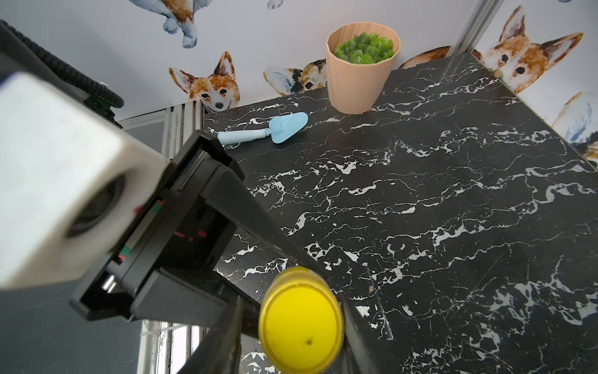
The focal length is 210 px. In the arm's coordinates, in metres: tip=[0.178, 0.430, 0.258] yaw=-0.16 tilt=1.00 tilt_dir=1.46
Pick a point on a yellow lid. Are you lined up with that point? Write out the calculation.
Yellow lid: at (300, 324)
Going straight down, the gripper lands at: (291, 308)
Offset right in the picture ≈ 0.004 m
Offset up in the picture ≈ -0.005 m
Picture right, in the arm's axes = (cos(yaw), sin(yaw)) = (cos(-0.16), sin(-0.16)) = (0.987, -0.159)
Picture up, in the arm's axes = (-sin(yaw), cos(yaw)) = (0.159, 0.987)
Move = offset right * picture right + offset up * picture up = 0.004 * (0.987, -0.159) + (-0.005) * (0.159, 0.987) = (0.003, -0.006) m
Goal = tip + move = (0.178, 0.430) + (0.003, -0.006) = (0.181, 0.424) m
Distance to move = sqrt(0.003^2 + (-0.006)^2) = 0.007 m
Lined up (within 0.02 m)? 0.007 < 0.02, so yes
